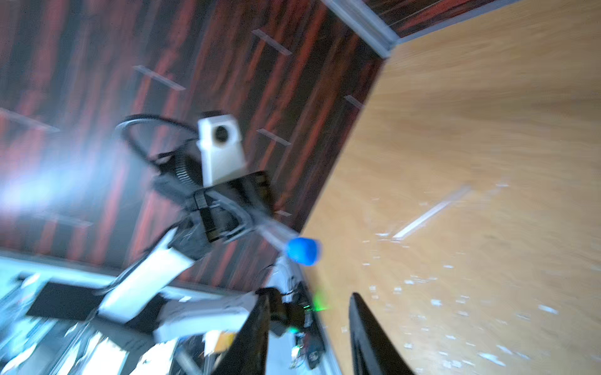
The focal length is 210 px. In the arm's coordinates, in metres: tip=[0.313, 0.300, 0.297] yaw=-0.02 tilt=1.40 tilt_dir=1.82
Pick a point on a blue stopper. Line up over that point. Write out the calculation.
Blue stopper: at (303, 250)
Spot straight below the gripper: (555, 364)
Error right in the image ≈ -0.021 m
Error up in the image ≈ 0.039 m
Image right, in the arm's axes = (cos(yaw), sin(yaw)) = (cos(-0.02), sin(-0.02)) = (1.000, -0.020)
Image up, in the arm's axes = (-sin(yaw), cos(yaw)) = (0.020, 1.000)
Move = error right × image right + error up × image up = -0.021 × (1.000, -0.020) + 0.039 × (0.020, 1.000) = (-0.020, 0.039) m
Goal = tip + move = (0.313, 0.300) + (-0.020, 0.039) = (0.293, 0.339) m
Length of the move = √((-0.020)² + 0.039²) = 0.044 m
Lined up to begin with (within 0.02 m)? 0.044 ≥ 0.02, so no
